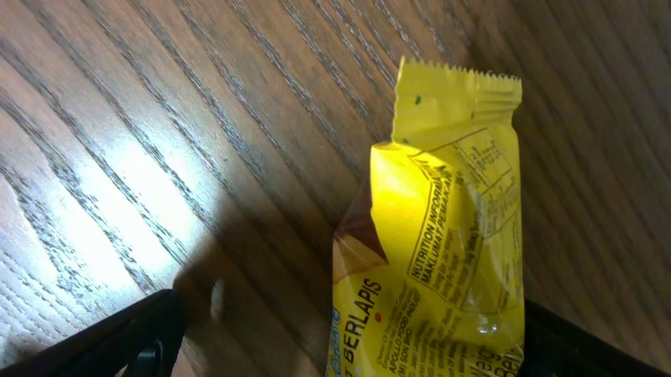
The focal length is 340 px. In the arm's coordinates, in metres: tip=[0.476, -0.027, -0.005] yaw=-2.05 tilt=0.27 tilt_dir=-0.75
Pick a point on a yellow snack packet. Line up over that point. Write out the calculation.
Yellow snack packet: pixel (430, 296)
Where the gripper would land: (334, 309)
Error right in the image ≈ 0.018 m
Error up in the image ≈ 0.016 m
Image right, in the arm's axes = (cos(yaw), sin(yaw)) = (cos(-2.05), sin(-2.05)) = (-0.461, -0.887)
Image up, in the arm's axes = (-sin(yaw), cos(yaw)) = (0.887, -0.461)
Move = error right × image right + error up × image up = 0.018 × (-0.461, -0.887) + 0.016 × (0.887, -0.461) = (0.006, -0.023) m
Goal = tip + move = (0.476, -0.027) + (0.006, -0.023) = (0.482, -0.050) m
Distance to move = √(0.006² + (-0.023)²) = 0.024 m
Already lined up (within 0.02 m)? 0.024 ≥ 0.02, so no
